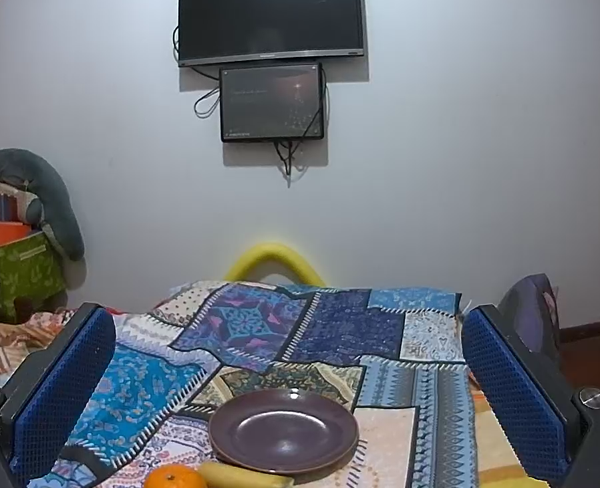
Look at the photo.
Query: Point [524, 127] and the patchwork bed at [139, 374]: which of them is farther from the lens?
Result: It's point [524, 127].
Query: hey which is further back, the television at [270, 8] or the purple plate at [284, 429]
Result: The television is the more distant one.
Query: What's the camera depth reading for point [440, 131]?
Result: Depth: 1.51m.
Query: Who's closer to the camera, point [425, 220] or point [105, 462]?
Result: Point [105, 462], by the look of it.
